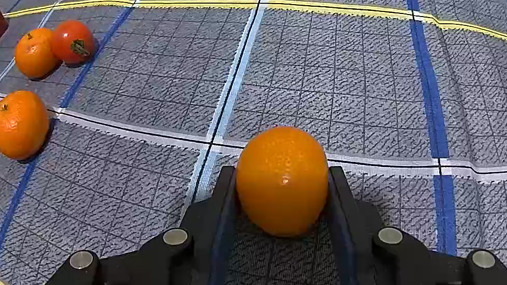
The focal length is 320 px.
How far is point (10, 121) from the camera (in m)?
0.125
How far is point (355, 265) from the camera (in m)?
0.069
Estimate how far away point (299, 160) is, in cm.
10.2
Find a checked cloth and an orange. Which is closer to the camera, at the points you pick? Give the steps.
Checked cloth: at (386, 64), depth ≈ 17.2 cm
Orange: at (283, 181), depth ≈ 9.7 cm
Depths: 9.7 < 17.2
Closer to the camera: orange
